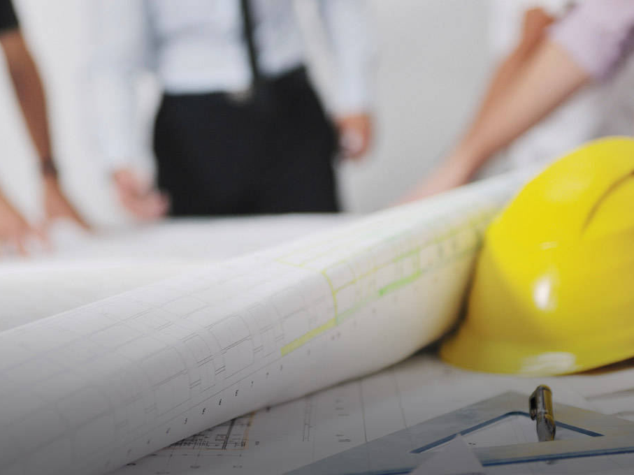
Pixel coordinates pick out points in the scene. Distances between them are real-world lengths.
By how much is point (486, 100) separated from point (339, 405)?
1.06m

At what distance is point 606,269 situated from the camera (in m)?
0.73

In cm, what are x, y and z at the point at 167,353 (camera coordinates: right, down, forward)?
(-12, 10, 52)

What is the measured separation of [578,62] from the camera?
4.61ft

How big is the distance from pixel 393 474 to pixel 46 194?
1.42 meters

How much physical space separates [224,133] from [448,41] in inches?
24.0

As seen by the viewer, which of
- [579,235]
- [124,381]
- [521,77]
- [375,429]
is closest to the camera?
[124,381]

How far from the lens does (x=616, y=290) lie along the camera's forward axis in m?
0.73

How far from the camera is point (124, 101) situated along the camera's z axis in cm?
167

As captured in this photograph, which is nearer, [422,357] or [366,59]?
[422,357]

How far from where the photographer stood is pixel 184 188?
5.92 feet

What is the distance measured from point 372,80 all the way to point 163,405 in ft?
4.04

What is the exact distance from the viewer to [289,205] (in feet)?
5.78

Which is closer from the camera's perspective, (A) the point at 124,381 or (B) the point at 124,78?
(A) the point at 124,381

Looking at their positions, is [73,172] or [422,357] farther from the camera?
[73,172]

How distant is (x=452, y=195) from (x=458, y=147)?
0.61 m

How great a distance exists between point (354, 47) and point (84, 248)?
0.81m

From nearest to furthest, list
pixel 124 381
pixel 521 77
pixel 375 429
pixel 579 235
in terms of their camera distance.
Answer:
pixel 124 381
pixel 375 429
pixel 579 235
pixel 521 77

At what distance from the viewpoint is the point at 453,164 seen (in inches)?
61.5

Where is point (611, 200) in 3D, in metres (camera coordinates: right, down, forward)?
(0.32, -0.04, 0.74)

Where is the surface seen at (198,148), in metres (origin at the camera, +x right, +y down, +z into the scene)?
(-0.33, -0.25, 1.74)

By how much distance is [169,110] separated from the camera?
1.72 m

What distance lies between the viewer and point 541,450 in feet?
1.72
